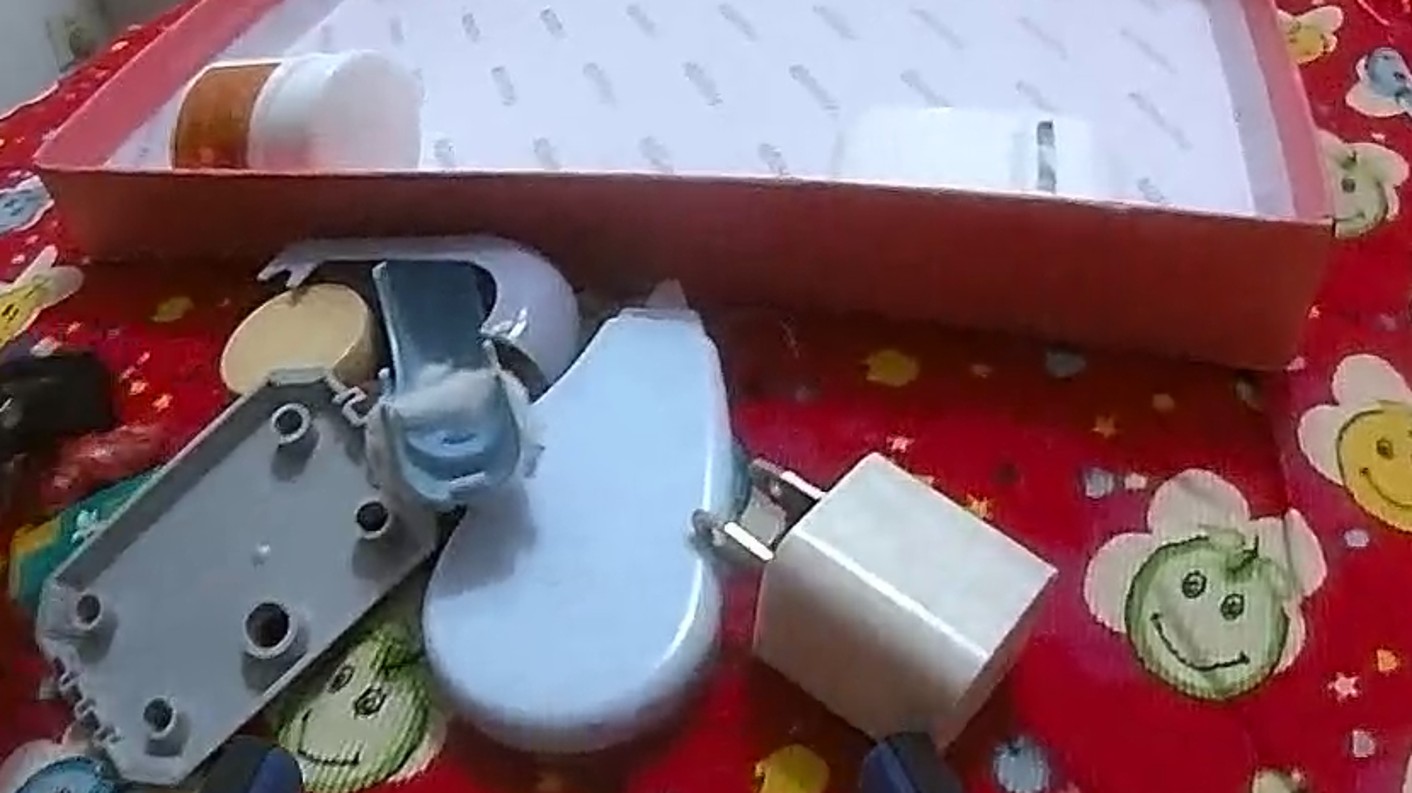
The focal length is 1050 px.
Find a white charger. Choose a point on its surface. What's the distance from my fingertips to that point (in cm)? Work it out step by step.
Where the fingertips would meet: pixel (594, 773), depth ~ 12.9 cm
White charger: pixel (892, 610), depth ~ 11.6 cm
Ahead = object depth - fingertip depth = 11.6 - 12.9 = -1.3 cm
Right of the fingertips ~ 3.4 cm
Down from the fingertips ~ -2.2 cm
Total distance = sqrt(ahead**2 + right**2 + down**2) = sqrt((-1.3)**2 + 3.4**2 + (-2.2)**2) = 4.3 cm
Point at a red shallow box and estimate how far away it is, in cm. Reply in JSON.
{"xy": [647, 41], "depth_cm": 25.9}
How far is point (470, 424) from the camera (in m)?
0.138
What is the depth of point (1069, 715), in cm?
12.5
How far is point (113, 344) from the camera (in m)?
0.225
